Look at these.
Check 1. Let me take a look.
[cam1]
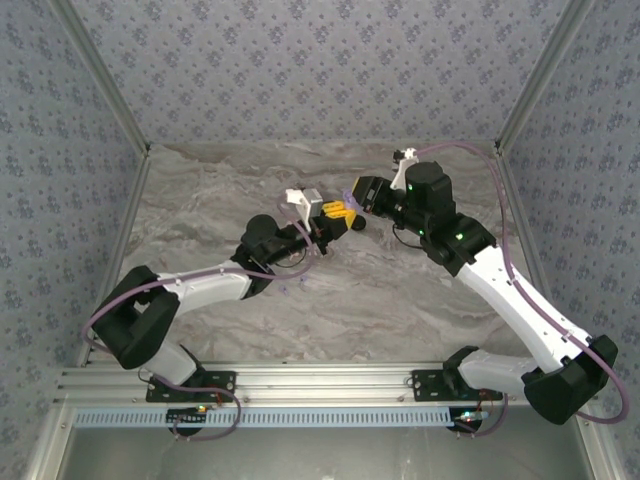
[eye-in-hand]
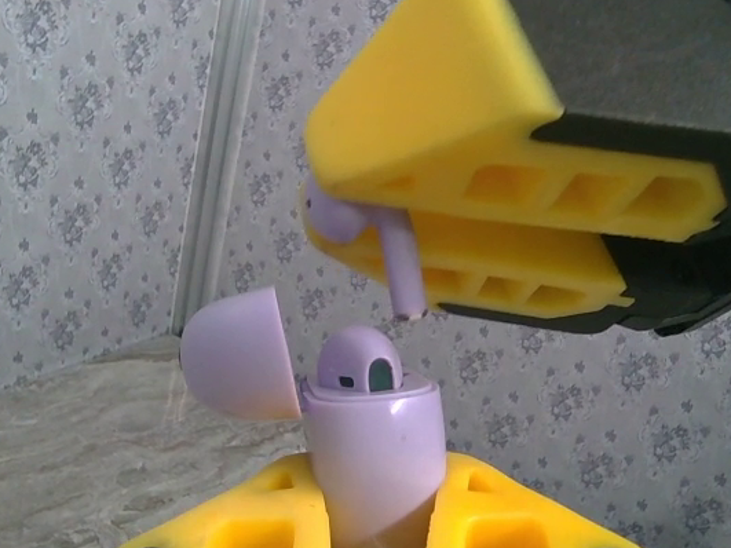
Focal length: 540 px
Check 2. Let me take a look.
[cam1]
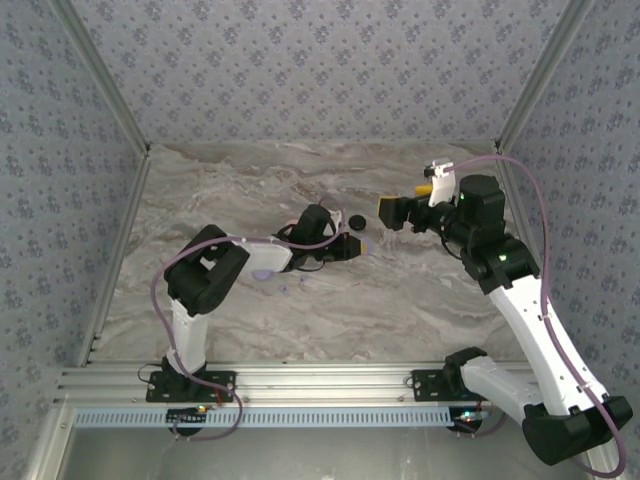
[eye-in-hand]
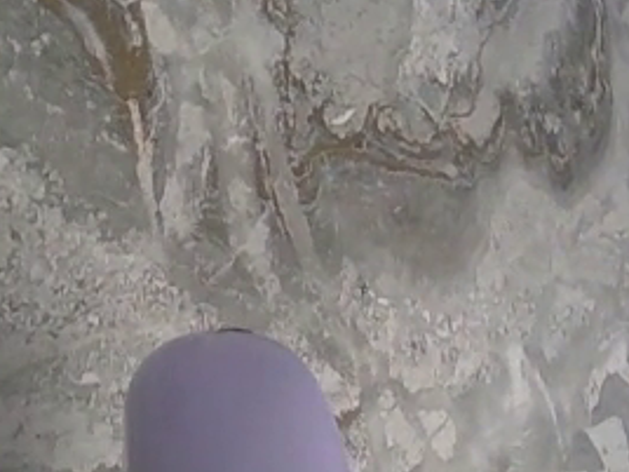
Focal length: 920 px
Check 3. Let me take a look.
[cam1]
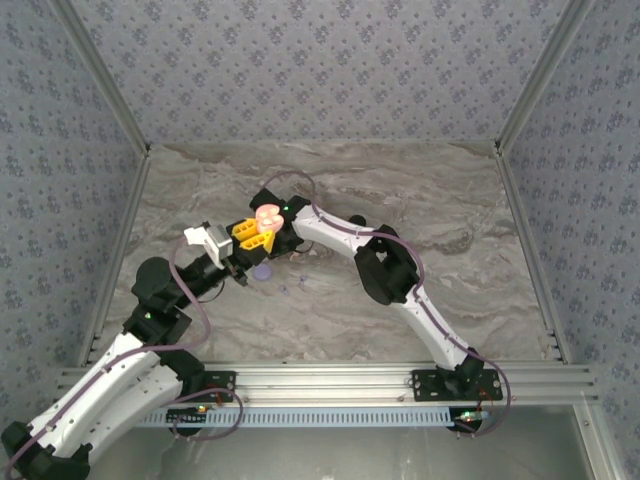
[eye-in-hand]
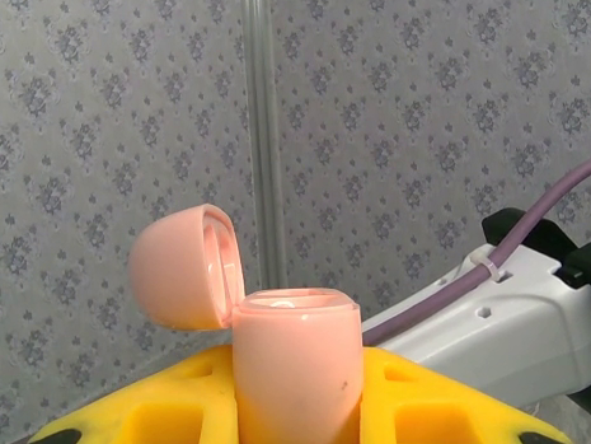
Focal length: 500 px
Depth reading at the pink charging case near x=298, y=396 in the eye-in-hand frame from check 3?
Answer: Maybe 2.8 in.
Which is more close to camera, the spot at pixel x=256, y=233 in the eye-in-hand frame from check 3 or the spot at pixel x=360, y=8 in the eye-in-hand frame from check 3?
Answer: Pretty sure it's the spot at pixel x=360, y=8 in the eye-in-hand frame from check 3.
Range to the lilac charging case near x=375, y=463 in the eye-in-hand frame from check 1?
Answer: Its depth is about 2.8 in.
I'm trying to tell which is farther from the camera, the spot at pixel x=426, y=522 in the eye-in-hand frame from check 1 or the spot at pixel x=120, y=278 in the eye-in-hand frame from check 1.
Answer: The spot at pixel x=120, y=278 in the eye-in-hand frame from check 1 is more distant.
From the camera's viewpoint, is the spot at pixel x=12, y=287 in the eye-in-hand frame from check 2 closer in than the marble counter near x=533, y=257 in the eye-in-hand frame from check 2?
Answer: yes
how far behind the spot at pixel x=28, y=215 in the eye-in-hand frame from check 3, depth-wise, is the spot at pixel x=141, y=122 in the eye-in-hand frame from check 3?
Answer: I'd say 4.9 in.
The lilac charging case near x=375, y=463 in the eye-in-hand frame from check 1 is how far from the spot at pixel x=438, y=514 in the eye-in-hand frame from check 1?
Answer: Estimated: 0.4 in.
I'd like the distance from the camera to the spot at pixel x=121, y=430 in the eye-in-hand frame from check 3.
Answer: The spot at pixel x=121, y=430 in the eye-in-hand frame from check 3 sits about 2.5 in away.
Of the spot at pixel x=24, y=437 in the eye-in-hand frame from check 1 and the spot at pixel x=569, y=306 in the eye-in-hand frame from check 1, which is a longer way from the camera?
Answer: The spot at pixel x=24, y=437 in the eye-in-hand frame from check 1 is the farther one.
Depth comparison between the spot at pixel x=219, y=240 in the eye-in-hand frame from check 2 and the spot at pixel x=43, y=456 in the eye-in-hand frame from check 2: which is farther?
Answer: The spot at pixel x=219, y=240 in the eye-in-hand frame from check 2, it's more distant.
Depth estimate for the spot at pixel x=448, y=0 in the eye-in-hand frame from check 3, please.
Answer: Looks like 28.8 in.
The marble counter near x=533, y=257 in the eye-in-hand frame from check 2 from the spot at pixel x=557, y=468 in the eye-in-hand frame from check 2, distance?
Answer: Roughly 2.4 in.
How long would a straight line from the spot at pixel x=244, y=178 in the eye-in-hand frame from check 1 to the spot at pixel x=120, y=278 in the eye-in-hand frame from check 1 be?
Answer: Roughly 8.4 in.
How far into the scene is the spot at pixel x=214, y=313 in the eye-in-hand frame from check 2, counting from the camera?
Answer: About 6.4 in.
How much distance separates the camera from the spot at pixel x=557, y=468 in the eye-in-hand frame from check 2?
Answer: Looks like 10.4 in.
